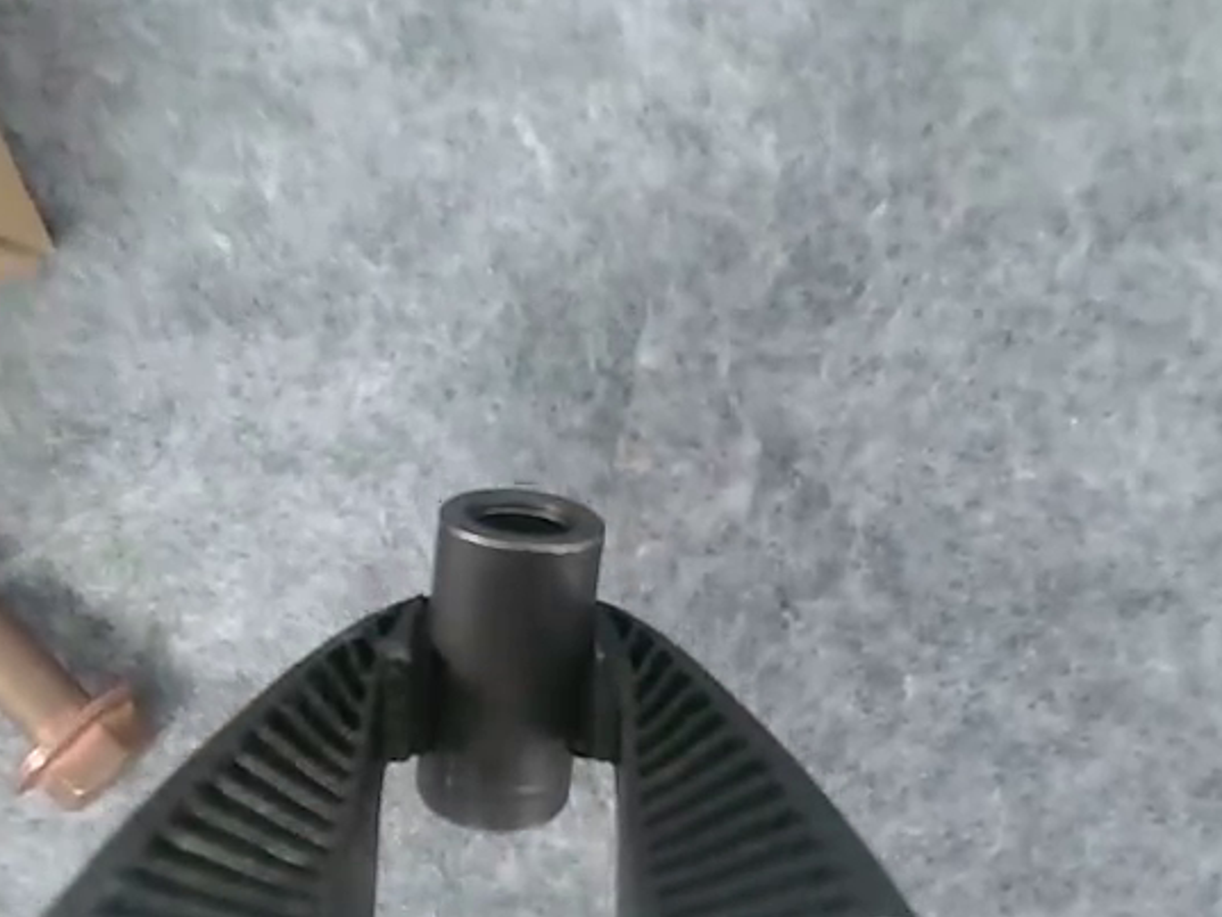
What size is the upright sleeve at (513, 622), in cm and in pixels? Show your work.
Real span: about 4.1 cm
Edge pixels: (498, 830), (523, 487)
Apparent span = sqrt((523 - 498)^2 + (830 - 487)^2) = 344 px
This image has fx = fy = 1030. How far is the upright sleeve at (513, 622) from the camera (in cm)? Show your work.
Depth = focal length * real span / apparent span = 1030 * 4.1 / 344 = 12.3 cm
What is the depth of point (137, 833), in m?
0.087
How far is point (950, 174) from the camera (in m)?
0.144
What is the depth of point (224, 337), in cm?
15.2
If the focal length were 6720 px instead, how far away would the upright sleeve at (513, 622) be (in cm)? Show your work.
Depth = focal length * real span / apparent span = 6720 * 4.1 / 344 = 80.1 cm
